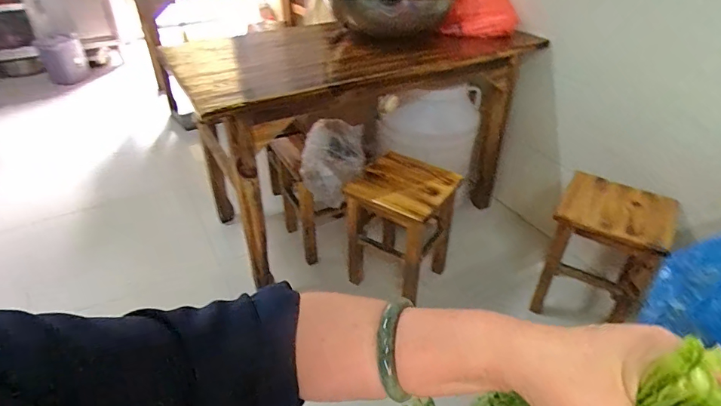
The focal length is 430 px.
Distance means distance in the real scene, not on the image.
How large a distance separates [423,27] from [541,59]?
0.474 m

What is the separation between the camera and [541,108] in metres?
1.669

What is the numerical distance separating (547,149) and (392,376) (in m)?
1.634

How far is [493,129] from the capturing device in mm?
1738

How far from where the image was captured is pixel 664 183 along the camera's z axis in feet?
5.178

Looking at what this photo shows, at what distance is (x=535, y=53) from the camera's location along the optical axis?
1.549m

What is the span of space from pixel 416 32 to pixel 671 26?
83.2 cm

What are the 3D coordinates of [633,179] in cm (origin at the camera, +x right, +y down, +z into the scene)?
(103.5, -8.7, 162.4)

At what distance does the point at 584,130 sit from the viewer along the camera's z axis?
1655 millimetres

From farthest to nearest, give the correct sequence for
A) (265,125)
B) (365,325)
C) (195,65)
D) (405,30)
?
(405,30) > (195,65) > (265,125) > (365,325)

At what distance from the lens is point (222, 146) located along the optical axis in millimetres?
1346

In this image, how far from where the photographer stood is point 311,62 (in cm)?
124.1

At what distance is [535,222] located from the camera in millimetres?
1830

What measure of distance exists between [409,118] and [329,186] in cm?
45.4

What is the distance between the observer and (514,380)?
24.8cm

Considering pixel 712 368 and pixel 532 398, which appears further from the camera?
pixel 532 398

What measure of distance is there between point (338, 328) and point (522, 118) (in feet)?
5.212

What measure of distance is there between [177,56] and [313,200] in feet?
1.924

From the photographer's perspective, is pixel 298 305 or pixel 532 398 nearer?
pixel 532 398

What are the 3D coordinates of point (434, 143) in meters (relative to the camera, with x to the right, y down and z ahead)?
(0.276, -0.220, 1.594)

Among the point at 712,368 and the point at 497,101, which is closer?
the point at 712,368

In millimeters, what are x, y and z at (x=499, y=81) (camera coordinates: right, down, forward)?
(520, -452, 1602)

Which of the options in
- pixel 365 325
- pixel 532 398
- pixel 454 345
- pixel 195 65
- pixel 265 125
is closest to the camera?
pixel 532 398
